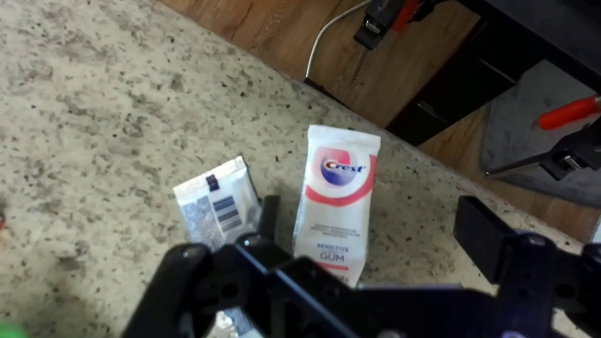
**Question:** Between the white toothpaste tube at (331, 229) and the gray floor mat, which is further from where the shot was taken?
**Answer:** The gray floor mat is farther.

